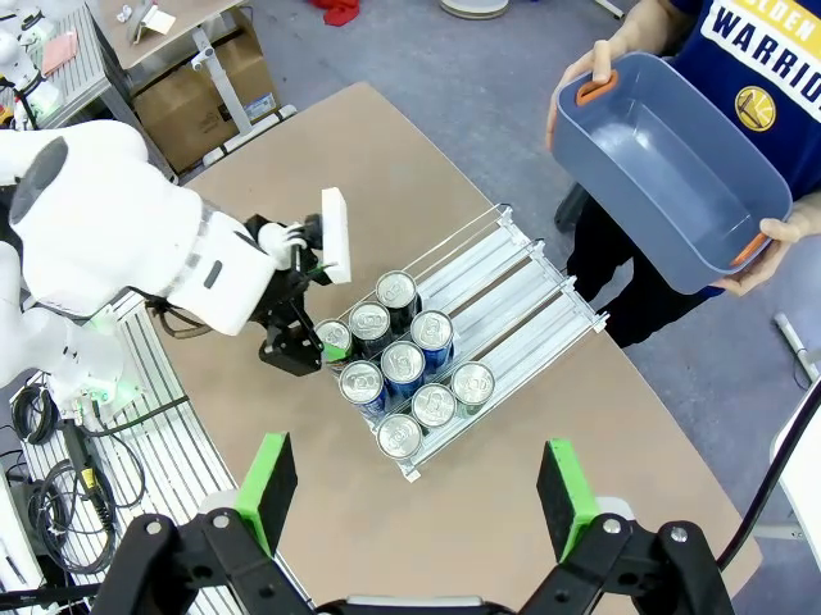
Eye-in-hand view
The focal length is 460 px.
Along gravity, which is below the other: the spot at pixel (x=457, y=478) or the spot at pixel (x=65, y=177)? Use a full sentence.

The one that's lower is the spot at pixel (x=457, y=478).

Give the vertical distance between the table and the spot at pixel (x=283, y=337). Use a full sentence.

Measured up from the table, the spot at pixel (x=283, y=337) is at 275 millimeters.

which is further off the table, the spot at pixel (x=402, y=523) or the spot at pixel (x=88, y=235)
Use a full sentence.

The one that's higher is the spot at pixel (x=88, y=235).

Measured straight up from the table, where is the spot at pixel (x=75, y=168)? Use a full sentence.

The spot at pixel (x=75, y=168) is 487 millimeters above the table.

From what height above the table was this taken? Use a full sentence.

The camera is 662 millimeters above the table.

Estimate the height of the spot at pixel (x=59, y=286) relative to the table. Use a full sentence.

Relative to the table, the height of the spot at pixel (x=59, y=286) is 430 millimeters.

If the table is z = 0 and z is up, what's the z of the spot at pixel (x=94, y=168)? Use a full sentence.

Relative to the table, the height of the spot at pixel (x=94, y=168) is 477 millimeters.

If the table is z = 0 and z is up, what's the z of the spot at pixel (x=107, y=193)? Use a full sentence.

The spot at pixel (x=107, y=193) is 464 millimeters above the table.

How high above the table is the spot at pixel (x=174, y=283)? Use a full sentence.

Relative to the table, the height of the spot at pixel (x=174, y=283) is 390 millimeters.

